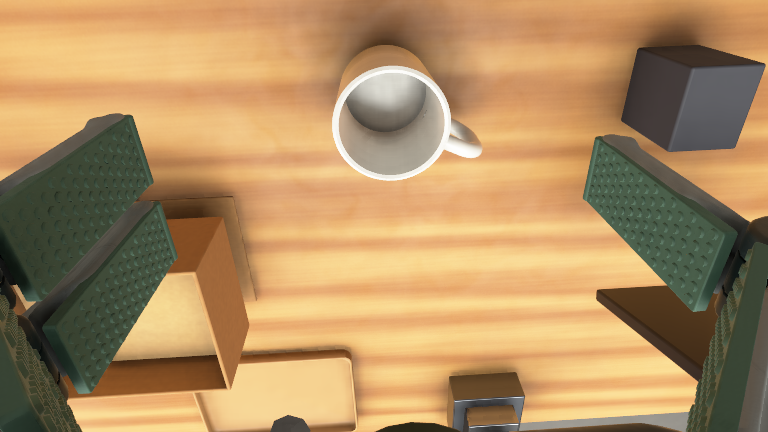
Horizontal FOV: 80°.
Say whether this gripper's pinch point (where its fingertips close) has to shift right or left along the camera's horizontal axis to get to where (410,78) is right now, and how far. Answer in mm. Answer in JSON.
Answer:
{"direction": "right", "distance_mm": 24}

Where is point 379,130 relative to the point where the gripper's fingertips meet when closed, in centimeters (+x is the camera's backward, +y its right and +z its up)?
(-20.1, 0.0, 5.6)

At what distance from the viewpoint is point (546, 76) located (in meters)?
0.37

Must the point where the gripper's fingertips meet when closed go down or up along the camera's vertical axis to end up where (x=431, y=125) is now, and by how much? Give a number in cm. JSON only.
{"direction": "up", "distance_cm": 5.1}

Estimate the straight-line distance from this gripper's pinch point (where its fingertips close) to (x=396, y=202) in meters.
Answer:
0.24

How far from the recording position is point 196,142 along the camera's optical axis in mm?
380

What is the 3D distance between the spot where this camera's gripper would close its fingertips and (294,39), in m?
0.22

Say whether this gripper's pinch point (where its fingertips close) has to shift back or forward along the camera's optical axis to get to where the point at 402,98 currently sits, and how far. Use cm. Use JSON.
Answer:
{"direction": "forward", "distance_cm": 18.9}

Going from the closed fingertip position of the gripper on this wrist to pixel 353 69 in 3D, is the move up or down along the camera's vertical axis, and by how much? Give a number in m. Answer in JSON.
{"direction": "up", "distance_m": 0.084}

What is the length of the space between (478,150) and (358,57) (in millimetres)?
110

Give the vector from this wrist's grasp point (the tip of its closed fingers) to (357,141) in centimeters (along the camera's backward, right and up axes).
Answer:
(-16.2, -1.6, 4.1)

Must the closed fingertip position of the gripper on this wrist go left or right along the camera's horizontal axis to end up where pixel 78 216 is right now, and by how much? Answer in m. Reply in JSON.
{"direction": "left", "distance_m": 0.082}

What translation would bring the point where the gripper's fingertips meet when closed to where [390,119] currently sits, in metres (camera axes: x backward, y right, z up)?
(-0.197, 0.009, 0.064)

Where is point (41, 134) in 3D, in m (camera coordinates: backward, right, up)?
(-0.371, -0.277, 0.066)

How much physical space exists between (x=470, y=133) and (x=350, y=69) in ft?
0.33

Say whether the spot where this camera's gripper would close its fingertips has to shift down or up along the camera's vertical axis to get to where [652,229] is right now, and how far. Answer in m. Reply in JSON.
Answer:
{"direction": "down", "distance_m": 0.018}

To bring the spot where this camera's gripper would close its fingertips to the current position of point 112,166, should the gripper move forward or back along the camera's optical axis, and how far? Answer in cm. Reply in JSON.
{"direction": "back", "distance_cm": 3.0}

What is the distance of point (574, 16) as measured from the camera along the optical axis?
1.132 feet

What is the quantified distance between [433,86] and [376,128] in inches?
4.03

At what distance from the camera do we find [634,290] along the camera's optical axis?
35.6 cm
